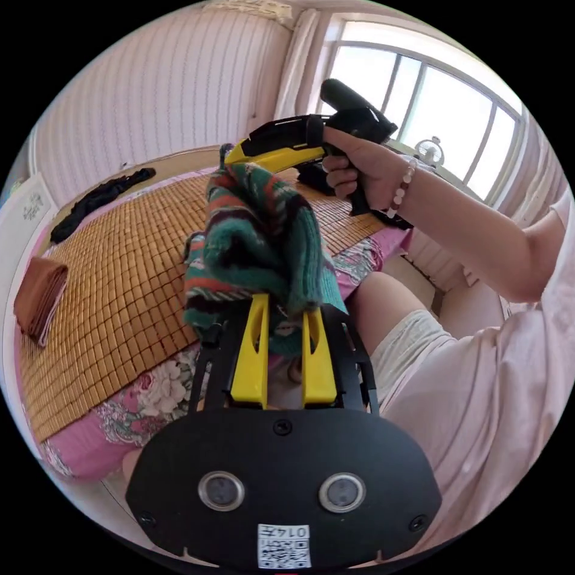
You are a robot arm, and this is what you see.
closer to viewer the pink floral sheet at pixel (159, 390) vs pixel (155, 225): The pink floral sheet at pixel (159, 390)
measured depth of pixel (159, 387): 214 millimeters
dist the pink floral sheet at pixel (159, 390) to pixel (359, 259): 612 millimeters
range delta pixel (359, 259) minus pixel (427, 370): 337 millimeters
